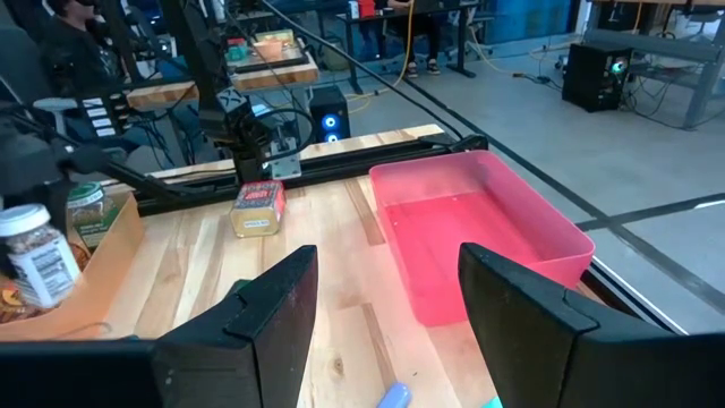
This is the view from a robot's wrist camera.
1. With a reach of 1000 mm from the fingertips, would the gripper be able to touch the pink bin at (482, 231) without moving the arm?
A. No B. Yes
B
2. With respect to the jar at (33, 255), is the pink bin at (482, 231) on the right or the left as seen in the photo?
A. right B. left
A
3. If the gripper were moved 100 mm forward, would its fingertips stop short of the jar at (33, 255)?
A. Yes B. No
A
